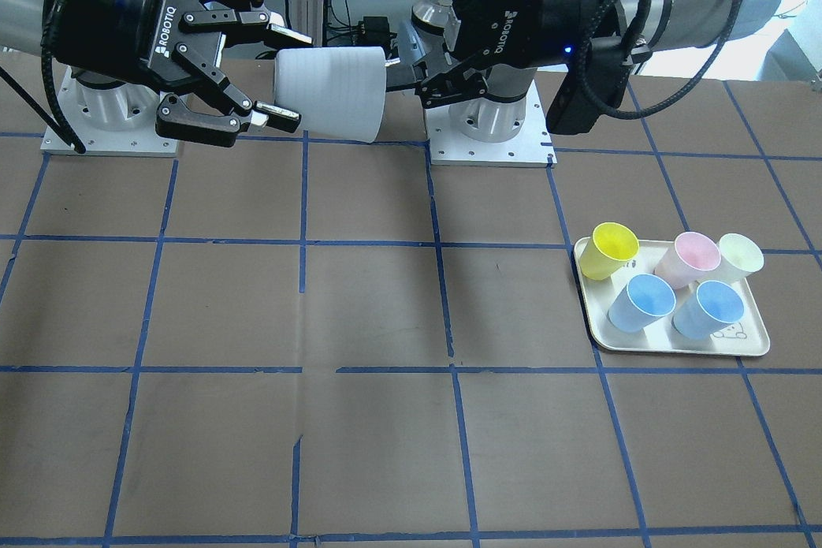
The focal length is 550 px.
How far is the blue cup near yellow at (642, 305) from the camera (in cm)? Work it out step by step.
Edge pixels: (621, 329), (662, 281)
Physical size ≈ 9.9 cm
Size in pixels = √((662 − 621)² + (329 − 281)²) = 63 px
Depth = focal length × physical size ÷ size in pixels = 550 × 9.9 ÷ 63 = 86.4 cm
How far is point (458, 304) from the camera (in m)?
0.924
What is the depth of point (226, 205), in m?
1.002
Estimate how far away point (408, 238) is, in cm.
98.6
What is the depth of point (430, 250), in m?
0.977
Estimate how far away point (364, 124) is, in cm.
44.8
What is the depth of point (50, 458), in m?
0.769
